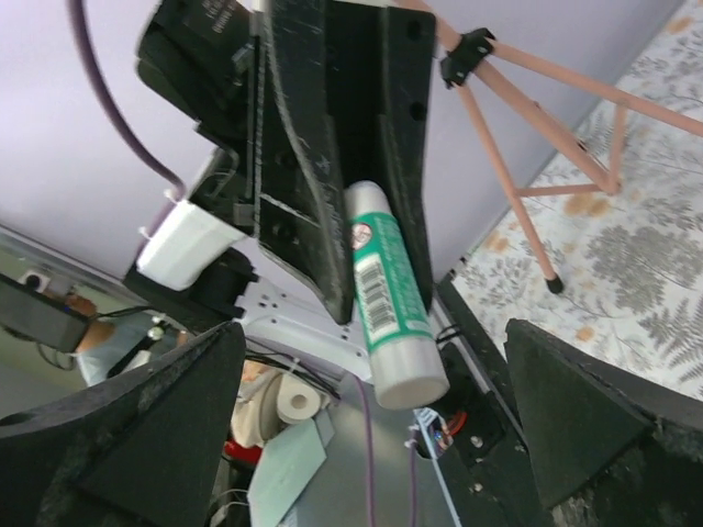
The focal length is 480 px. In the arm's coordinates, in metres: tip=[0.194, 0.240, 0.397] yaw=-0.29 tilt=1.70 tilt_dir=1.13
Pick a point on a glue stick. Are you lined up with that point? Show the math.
Glue stick: pixel (391, 309)
Where the gripper would land, going straight down: right of the picture
Gap right in the picture ≈ 0.015 m (measured parallel to the ground, though from here the point appears left of the landing spot)
Gap up in the picture ≈ -0.009 m
Picture right, in the arm's axes = (cos(yaw), sin(yaw)) = (cos(-0.29), sin(-0.29)) = (0.958, -0.286)
Picture up, in the arm's axes = (-sin(yaw), cos(yaw)) = (0.286, 0.958)
Move = gap right × picture right + gap up × picture up = 0.015 × (0.958, -0.286) + (-0.009) × (0.286, 0.958) = (0.012, -0.013) m
Target = tip + move = (0.194, 0.240) + (0.012, -0.013) = (0.206, 0.227) m
Distance to move = √(0.012² + (-0.013)²) = 0.018 m
Lined up (within 0.02 m)? 0.018 < 0.02, so yes
